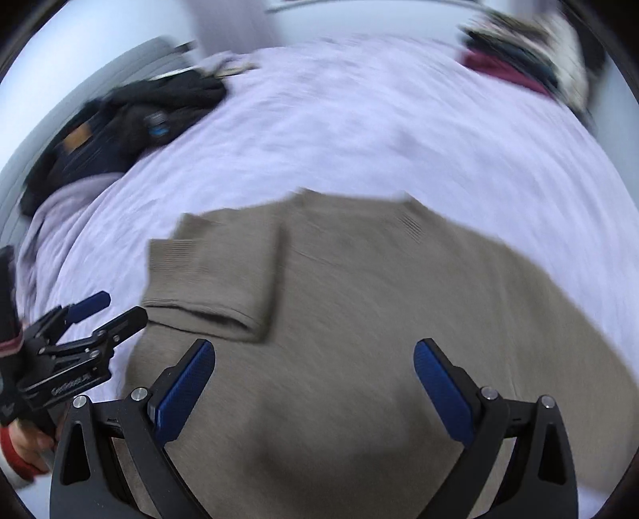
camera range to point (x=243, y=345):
20.7 cm
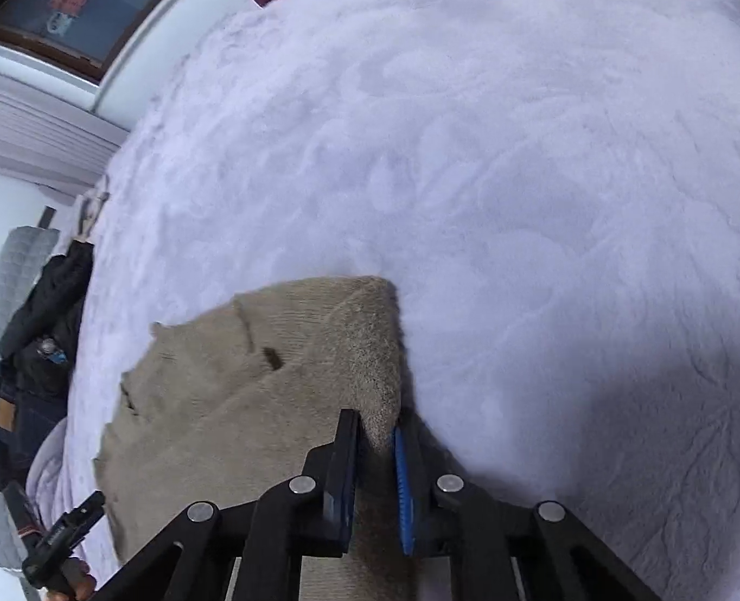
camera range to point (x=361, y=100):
15.8 cm
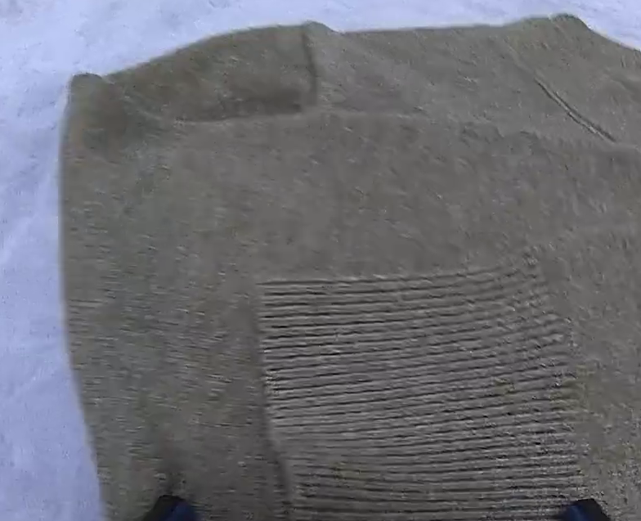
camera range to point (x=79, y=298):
11.8 cm
